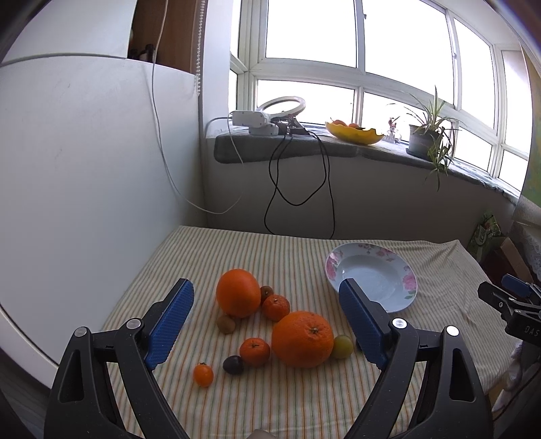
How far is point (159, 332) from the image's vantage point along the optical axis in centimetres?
6.8

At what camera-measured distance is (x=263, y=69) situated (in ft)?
3.362

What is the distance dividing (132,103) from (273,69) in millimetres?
1103

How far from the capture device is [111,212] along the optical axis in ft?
0.864

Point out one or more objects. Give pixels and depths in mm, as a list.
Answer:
- tiny orange tomato (203, 374): 183 mm
- dark plum (232, 364): 202 mm
- mandarin (254, 351): 209 mm
- brown fruit (226, 323): 253 mm
- green fruit (342, 346): 210 mm
- big orange (303, 338): 198 mm

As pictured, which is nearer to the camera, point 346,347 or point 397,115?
point 346,347

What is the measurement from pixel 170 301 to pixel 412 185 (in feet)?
2.411

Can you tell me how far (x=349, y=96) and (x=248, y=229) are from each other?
3.659 ft

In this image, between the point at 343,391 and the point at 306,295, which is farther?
the point at 306,295

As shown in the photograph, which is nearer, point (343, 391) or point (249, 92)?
point (343, 391)

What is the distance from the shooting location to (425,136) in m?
0.474

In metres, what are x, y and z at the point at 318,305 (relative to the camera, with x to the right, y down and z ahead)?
(0.081, 0.128, 0.304)

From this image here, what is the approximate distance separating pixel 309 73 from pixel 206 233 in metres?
1.173

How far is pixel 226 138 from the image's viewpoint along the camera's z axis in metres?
0.564

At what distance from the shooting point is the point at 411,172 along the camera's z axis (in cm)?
54.4

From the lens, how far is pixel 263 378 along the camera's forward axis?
0.199 meters

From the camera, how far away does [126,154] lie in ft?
0.915

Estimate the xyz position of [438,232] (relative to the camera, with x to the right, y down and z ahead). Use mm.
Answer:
(701, 32, 634)
